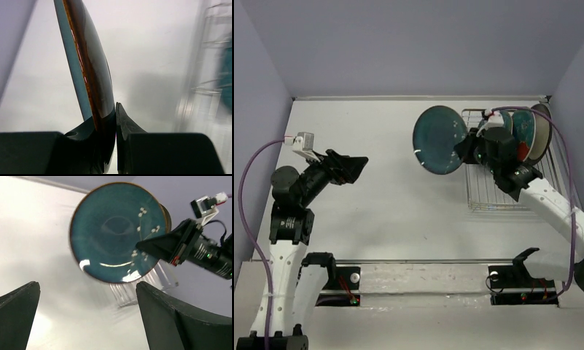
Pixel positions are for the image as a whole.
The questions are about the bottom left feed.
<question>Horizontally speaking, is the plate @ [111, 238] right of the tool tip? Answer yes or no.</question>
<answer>yes</answer>
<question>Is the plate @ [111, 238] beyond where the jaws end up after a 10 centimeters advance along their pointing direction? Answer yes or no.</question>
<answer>yes</answer>
